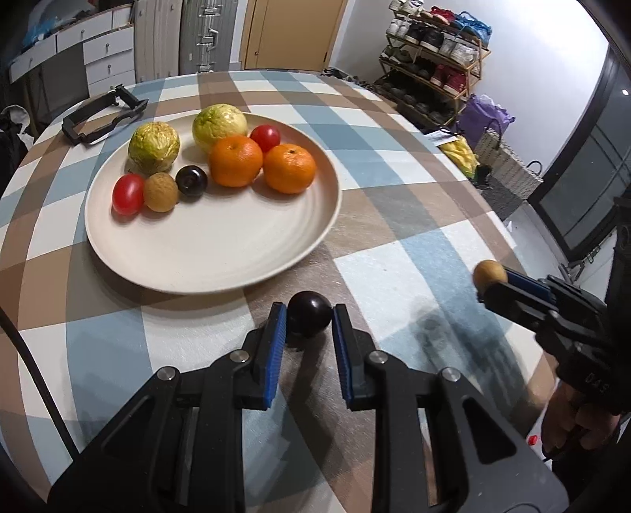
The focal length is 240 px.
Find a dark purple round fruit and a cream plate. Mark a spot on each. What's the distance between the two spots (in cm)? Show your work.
Dark purple round fruit: pixel (310, 320), depth ≈ 11.5 cm
Cream plate: pixel (217, 253), depth ≈ 14.8 cm
Offset across the image ≈ 6.7 cm
Depth offset = 14.8 - 11.5 = 3.3 cm
Straight-line distance = sqrt(offset across the image^2 + depth offset^2) = sqrt(6.7^2 + 3.3^2) = 7.5 cm
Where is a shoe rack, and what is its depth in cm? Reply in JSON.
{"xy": [434, 59], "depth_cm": 104.0}
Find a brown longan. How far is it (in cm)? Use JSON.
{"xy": [161, 192], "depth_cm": 13.8}
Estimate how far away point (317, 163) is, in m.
0.200
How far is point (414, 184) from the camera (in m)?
0.257
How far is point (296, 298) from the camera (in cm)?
12.0
